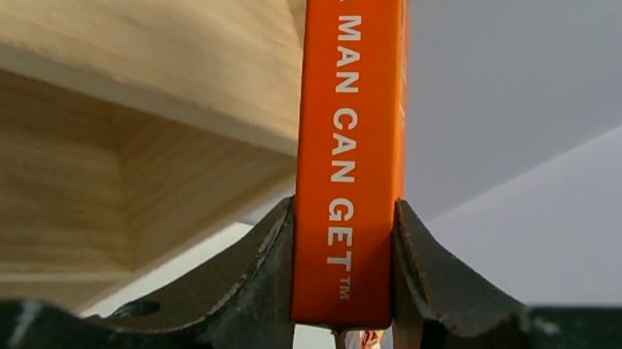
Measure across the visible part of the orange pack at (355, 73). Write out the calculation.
True size ~ 2.4 cm
Endpoints: (304, 71), (405, 75)
Size in pixels = sqrt((405 - 304)**2 + (75 - 71)**2) = 101 px
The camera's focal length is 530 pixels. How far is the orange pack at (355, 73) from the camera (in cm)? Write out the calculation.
Depth = focal length * true size / size in pixels = 530 * 2.4 / 101 = 12.6 cm
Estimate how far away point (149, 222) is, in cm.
42.3
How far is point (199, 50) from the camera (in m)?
0.273
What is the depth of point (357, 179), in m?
0.123
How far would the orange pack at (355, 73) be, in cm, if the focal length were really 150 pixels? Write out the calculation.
Depth = focal length * true size / size in pixels = 150 * 2.4 / 101 = 3.6 cm
